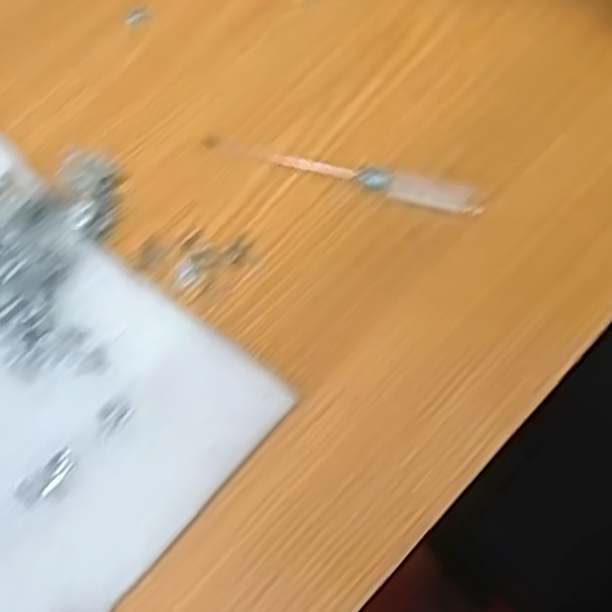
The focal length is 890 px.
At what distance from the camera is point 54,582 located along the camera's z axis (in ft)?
1.033

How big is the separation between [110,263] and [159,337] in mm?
38

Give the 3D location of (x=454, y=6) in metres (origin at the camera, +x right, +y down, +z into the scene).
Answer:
(0.065, -0.132, 0.381)

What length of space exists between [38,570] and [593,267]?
24.2cm

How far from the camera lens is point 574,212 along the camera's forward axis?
1.228 ft

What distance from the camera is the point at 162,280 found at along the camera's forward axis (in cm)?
35.3

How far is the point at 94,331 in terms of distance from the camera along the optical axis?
1.120 ft

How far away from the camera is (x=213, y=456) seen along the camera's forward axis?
0.333m

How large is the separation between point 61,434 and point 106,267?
0.218ft

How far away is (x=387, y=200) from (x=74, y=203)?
0.425 ft

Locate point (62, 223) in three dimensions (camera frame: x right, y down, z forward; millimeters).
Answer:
(-99, -34, 360)

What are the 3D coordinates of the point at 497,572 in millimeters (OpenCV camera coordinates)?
(105, 145, 516)

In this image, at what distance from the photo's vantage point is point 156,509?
1.074 feet

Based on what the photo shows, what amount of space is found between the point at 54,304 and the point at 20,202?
50mm

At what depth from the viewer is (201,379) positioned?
0.339 m

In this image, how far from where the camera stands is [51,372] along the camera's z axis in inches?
13.38

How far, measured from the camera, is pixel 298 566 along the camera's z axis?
1.090 feet
